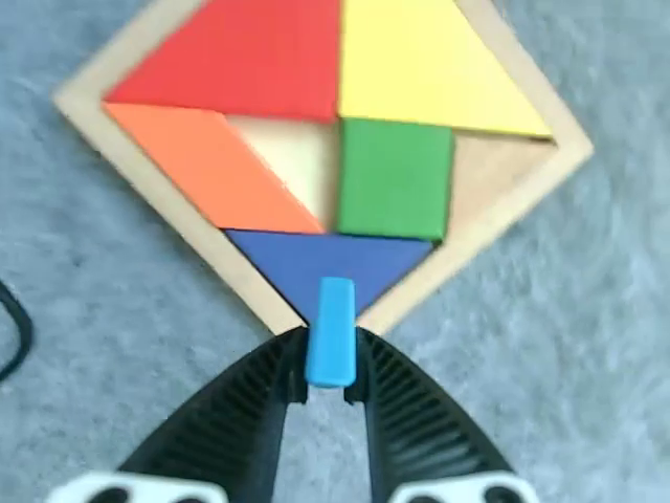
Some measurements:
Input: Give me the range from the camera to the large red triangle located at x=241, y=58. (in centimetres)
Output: 14.0
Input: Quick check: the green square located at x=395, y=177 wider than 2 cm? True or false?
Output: True.
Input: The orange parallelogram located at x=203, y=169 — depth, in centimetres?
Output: 14.5
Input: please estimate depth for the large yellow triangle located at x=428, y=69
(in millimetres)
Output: 144
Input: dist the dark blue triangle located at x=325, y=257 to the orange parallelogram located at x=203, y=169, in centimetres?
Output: 4.6
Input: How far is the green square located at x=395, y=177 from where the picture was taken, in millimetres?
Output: 149
